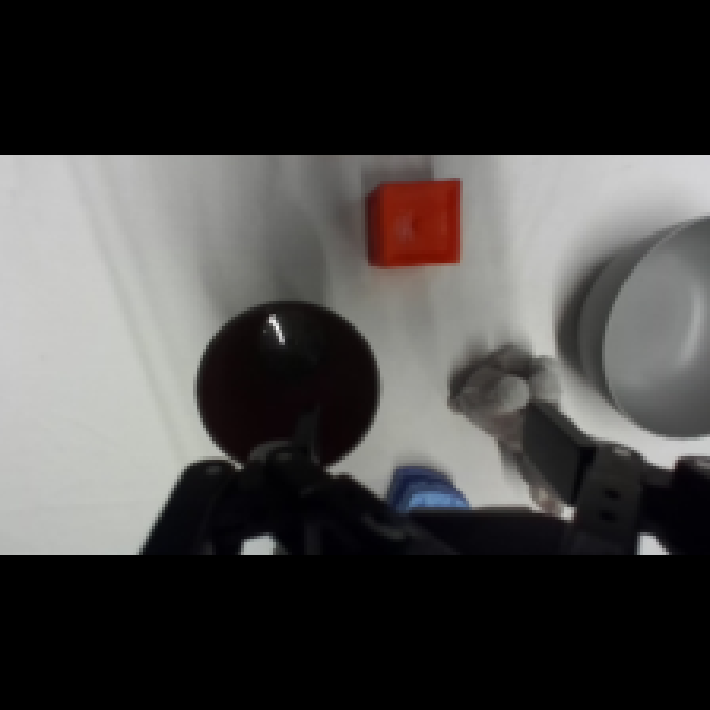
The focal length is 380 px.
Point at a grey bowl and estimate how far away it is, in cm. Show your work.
Location: (645, 324)
Edges: (645, 242), (645, 426)
Span in pixels = 426 − 242 = 184 px
True span ≈ 15.1 cm
Distance = focal length × true span ÷ span in pixels = 380 × 15.1 ÷ 184 = 31.2 cm
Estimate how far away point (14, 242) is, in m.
0.278
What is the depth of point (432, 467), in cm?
35.7
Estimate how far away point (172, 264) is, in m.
0.293
